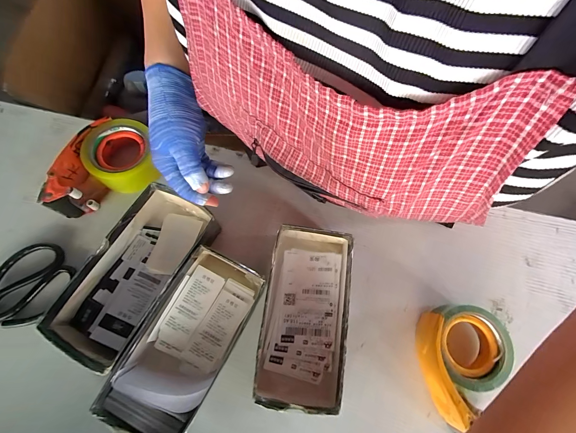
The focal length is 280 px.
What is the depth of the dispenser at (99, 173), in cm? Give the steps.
Opposite edges: (37, 199), (150, 149)
Real size ≈ 18.9 cm
Size in the image = √((150 - 37)² + (199 - 149)²) = 124 px
Depth = focal length × real size / size in the image = 280 × 18.9 / 124 = 42.7 cm
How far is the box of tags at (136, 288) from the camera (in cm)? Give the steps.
Opposite edges: (188, 202), (65, 354)
Real size ≈ 26.5 cm
Size in the image = √((188 - 65)² + (354 - 202)²) = 196 px
Depth = focal length × real size / size in the image = 280 × 26.5 / 196 = 37.9 cm
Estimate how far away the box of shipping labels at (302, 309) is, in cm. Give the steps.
Opposite edges: (314, 229), (296, 409)
Real size ≈ 24.2 cm
Size in the image = √((314 - 296)² + (409 - 229)²) = 181 px
Depth = focal length × real size / size in the image = 280 × 24.2 / 181 = 37.4 cm
